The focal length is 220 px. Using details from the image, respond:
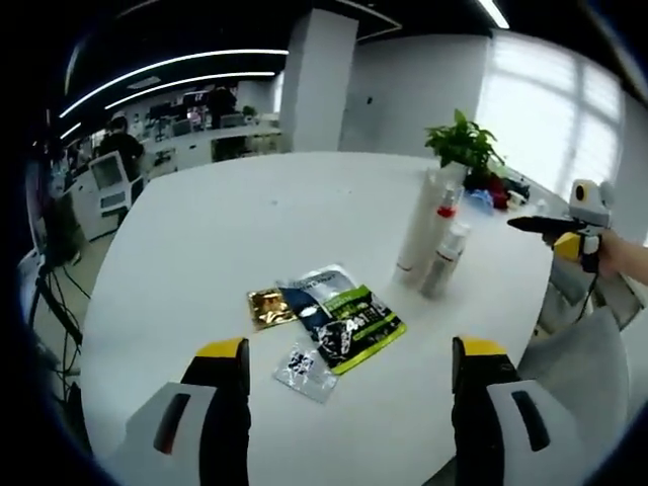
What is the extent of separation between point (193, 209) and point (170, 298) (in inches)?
12.13

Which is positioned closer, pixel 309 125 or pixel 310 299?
pixel 310 299

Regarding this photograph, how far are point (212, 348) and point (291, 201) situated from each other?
1.574 feet

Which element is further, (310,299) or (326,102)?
(326,102)

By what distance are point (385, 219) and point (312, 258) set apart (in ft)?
0.778

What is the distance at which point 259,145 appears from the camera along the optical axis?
2720 millimetres

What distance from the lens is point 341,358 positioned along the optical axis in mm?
221

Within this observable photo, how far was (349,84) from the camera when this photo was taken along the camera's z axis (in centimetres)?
282.4

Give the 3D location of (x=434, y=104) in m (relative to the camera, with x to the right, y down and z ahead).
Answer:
(1.080, -1.736, 1.985)

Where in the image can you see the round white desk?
[253, 233]

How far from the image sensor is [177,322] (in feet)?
0.691

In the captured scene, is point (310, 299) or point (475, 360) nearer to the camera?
point (475, 360)

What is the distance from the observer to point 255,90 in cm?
393.6

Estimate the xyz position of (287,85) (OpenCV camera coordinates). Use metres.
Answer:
(-0.779, -2.194, 2.182)

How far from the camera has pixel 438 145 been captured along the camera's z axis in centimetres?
85.2

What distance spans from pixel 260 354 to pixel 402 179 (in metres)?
0.826

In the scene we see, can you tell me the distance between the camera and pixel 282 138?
2602 millimetres

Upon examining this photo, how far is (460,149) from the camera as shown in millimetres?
743
